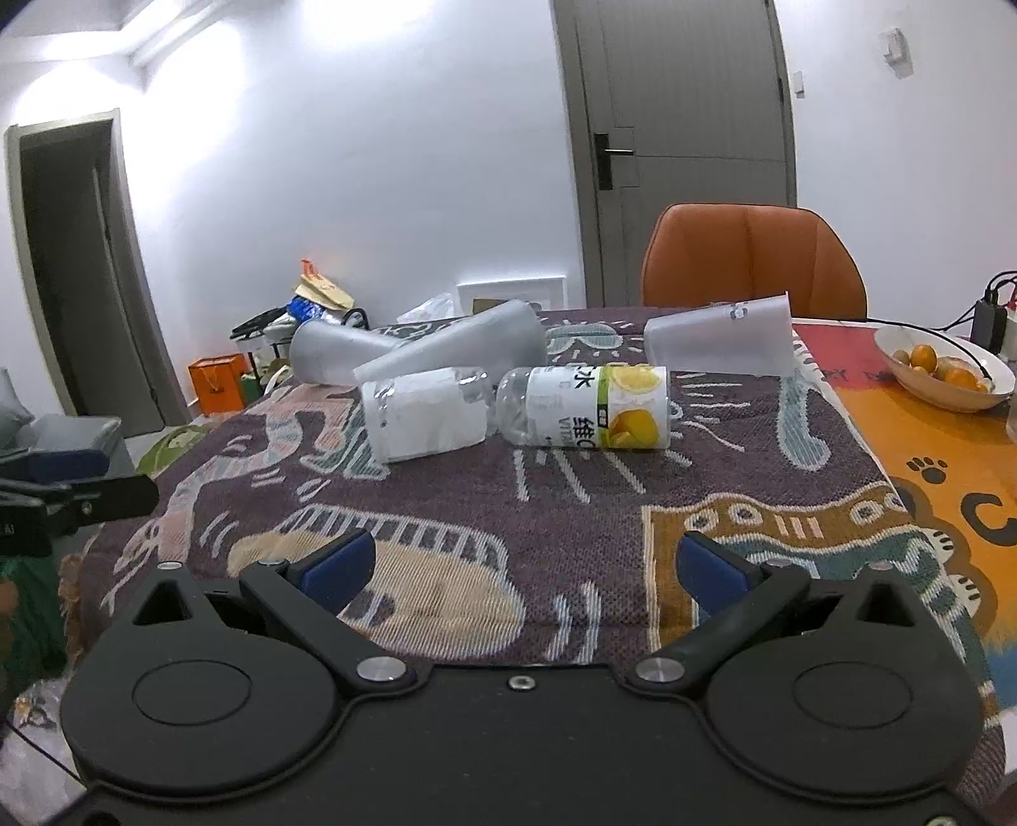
- Does the plastic bottle near (609, 408) stretch wider than 10 cm?
A: Yes
B: No
- B
- What's the span of the plastic bottle near (609, 408) along its longest direction?
A: 13.0 cm
B: 7.4 cm
- A
- Can you estimate how far the plastic bottle near (609, 408) is from the bowl near (891, 339)?
A: 21.1 cm
B: 60.5 cm
C: 42.6 cm
D: 30.0 cm
- C
